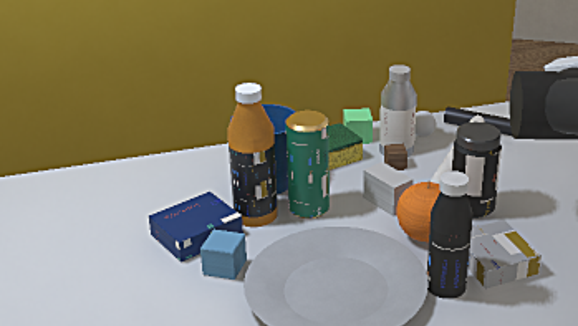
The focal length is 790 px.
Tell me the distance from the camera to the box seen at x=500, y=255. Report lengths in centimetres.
89.1cm
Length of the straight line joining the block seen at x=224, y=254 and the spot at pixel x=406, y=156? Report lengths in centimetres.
33.3cm
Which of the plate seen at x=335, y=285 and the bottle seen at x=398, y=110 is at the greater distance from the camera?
the bottle
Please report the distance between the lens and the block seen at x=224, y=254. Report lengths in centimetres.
90.1cm
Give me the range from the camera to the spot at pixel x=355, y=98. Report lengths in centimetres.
154.2cm
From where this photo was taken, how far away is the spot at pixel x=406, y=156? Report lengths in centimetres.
110.4cm
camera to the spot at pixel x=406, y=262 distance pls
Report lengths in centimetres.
90.8cm
